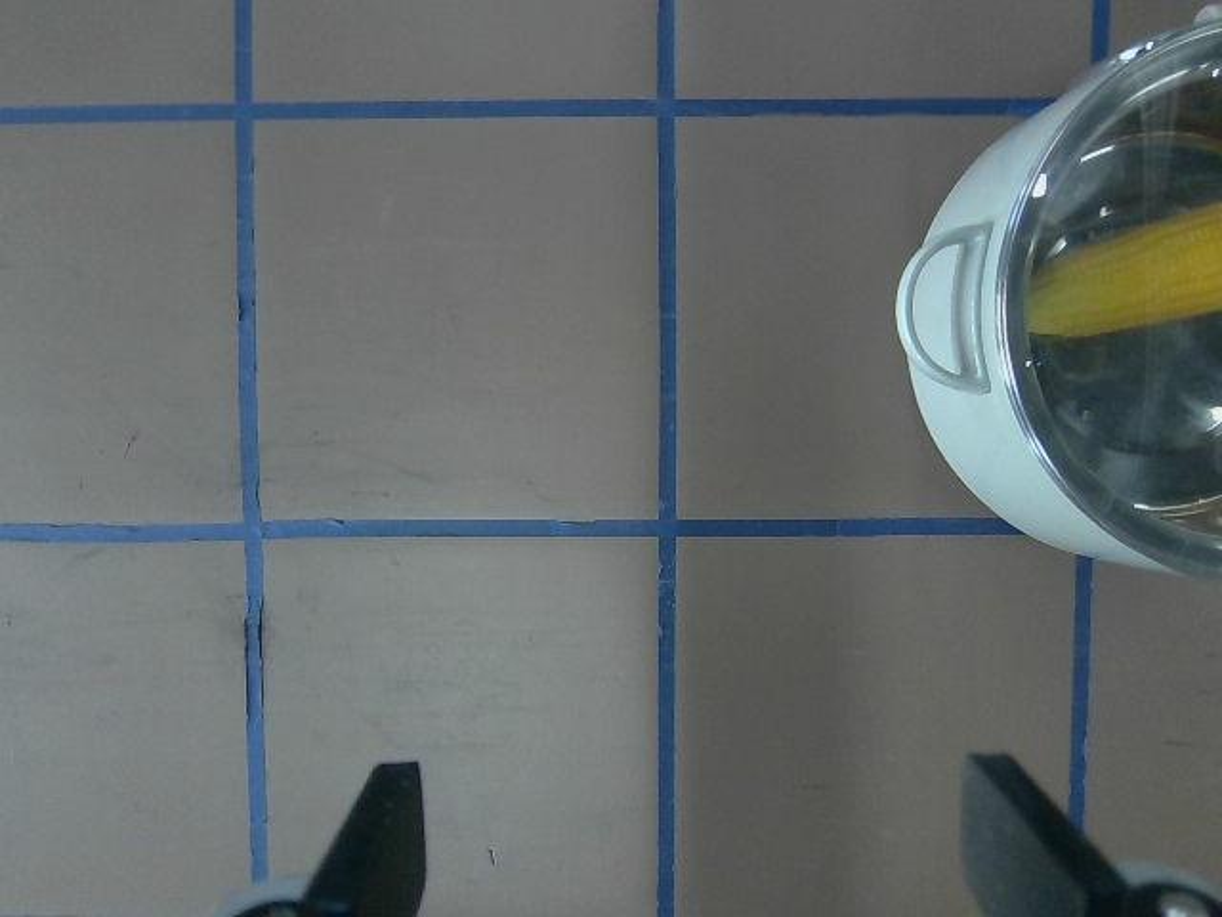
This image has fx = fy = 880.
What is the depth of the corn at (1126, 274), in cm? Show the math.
True size ≈ 4.4 cm
Edge pixels: (1117, 236), (1140, 325)
Size in the image = √((1140 − 1117)² + (325 − 236)²) = 92 px
Distance from the camera = focal length × true size / size in the image = 880 × 4.4 / 92 = 42.1 cm
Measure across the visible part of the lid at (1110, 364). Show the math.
True size ≈ 19.0 cm
Edge pixels: (1110, 77), (1110, 532)
Size in the image = 532 − 77 = 455 px
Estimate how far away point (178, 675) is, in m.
0.52
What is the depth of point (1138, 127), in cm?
40.7
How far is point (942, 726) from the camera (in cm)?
51.3
